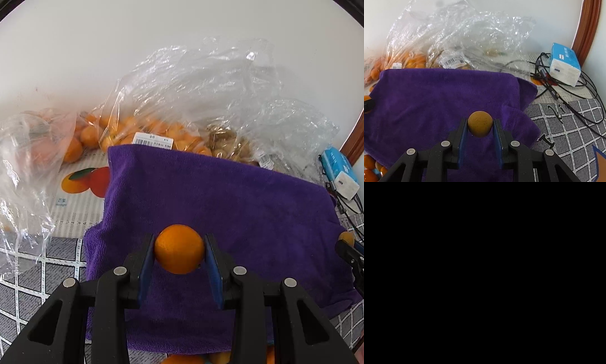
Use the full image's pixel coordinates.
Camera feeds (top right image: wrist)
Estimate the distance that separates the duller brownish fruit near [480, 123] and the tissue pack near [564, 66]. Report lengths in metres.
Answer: 0.256 m
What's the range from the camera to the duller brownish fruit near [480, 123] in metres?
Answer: 0.107 m
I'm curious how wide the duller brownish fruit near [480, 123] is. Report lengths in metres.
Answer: 0.025 m
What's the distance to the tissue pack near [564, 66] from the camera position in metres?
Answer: 0.223 m
